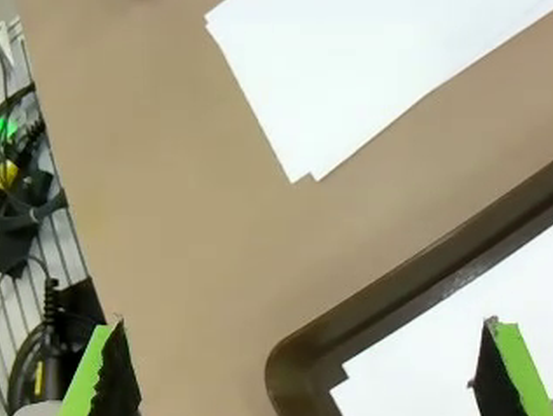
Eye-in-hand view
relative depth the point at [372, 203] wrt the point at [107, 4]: -0.20 m
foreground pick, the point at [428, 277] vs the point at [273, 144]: the point at [428, 277]
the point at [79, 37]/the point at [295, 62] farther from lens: the point at [79, 37]
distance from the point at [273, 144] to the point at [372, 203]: 0.10 m
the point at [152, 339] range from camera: 0.52 m
